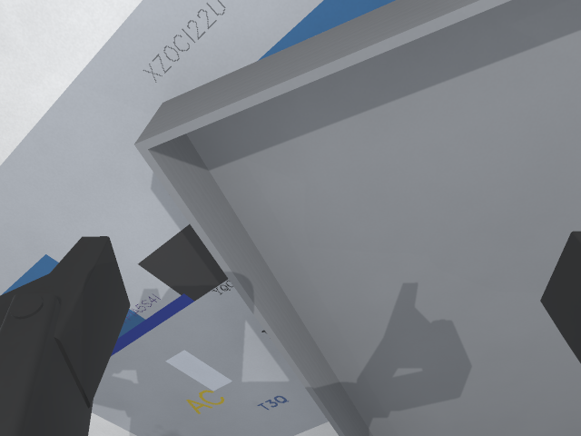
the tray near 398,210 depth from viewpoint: 16 cm
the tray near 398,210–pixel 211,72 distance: 8 cm
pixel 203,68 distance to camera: 14 cm
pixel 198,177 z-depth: 15 cm
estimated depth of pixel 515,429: 25 cm
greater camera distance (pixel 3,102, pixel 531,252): pixel 531,252
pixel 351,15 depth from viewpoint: 13 cm
